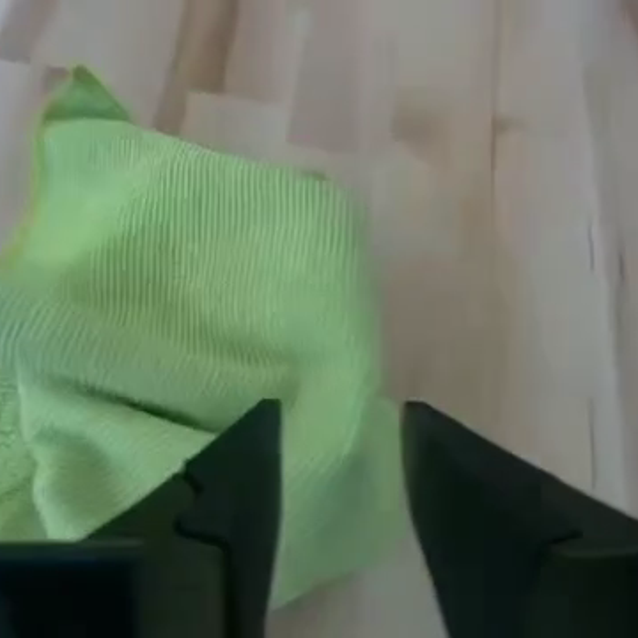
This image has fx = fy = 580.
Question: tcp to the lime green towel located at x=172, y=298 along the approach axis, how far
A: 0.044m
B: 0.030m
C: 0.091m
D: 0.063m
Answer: D: 0.063m

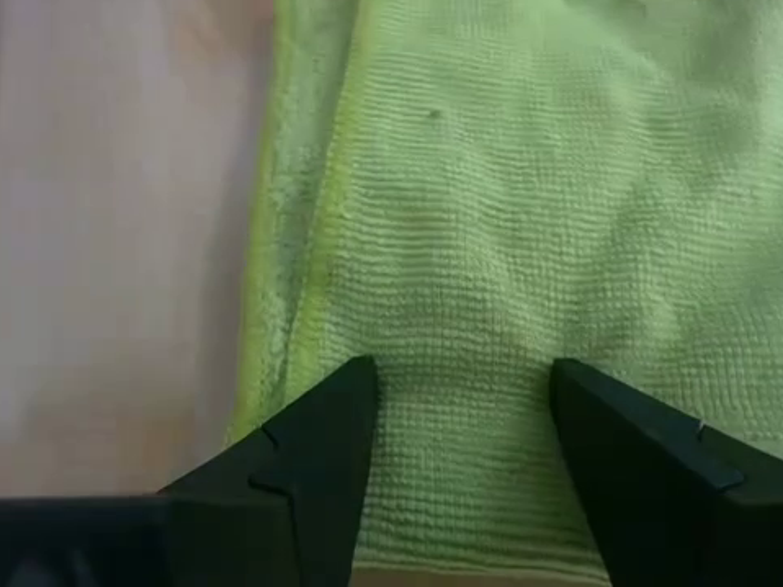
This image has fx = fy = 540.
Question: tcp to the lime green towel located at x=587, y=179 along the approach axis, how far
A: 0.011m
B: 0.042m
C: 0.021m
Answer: C: 0.021m

